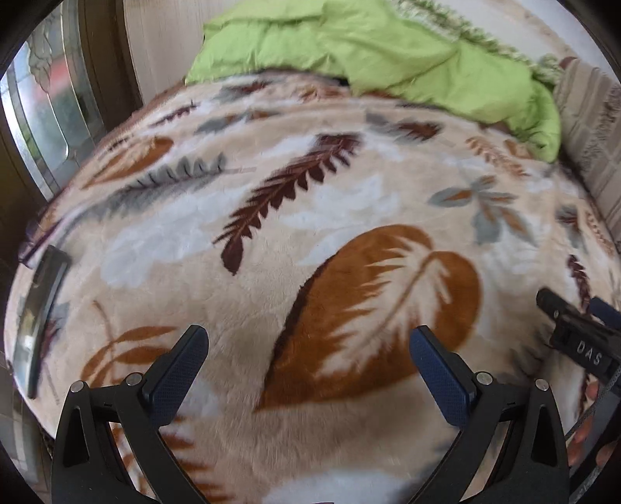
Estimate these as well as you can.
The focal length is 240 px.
| far object the point at (165, 380) vs the point at (314, 344) | the point at (314, 344) |
| camera-to-point at (253, 301) distance | 13.9 centimeters |
| distance between the point at (165, 380) and the point at (424, 70) | 65.1 centimeters |
| the point at (424, 70) minus the point at (238, 342) depth | 25.1 centimeters |
| the point at (395, 63) distance from viewpoint | 35.9 centimeters |
